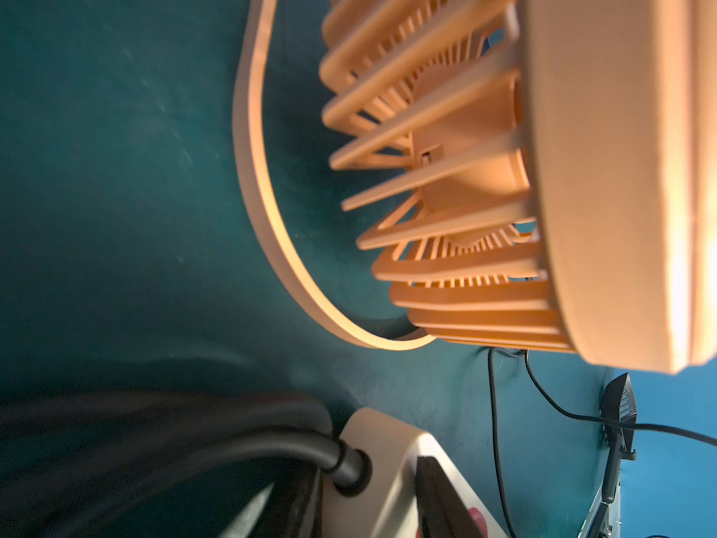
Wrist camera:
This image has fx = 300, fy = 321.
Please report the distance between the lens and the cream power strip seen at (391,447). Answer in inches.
The camera is 3.4 in from the cream power strip seen at (391,447).
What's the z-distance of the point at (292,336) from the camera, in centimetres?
About 10.2 cm from the camera.
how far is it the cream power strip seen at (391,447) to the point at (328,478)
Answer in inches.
Just about 0.8 in.
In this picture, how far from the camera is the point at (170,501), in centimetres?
It's 7.7 cm away.
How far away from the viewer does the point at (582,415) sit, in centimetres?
Maybe 38.6 cm.
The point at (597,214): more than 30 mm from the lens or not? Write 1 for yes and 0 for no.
1
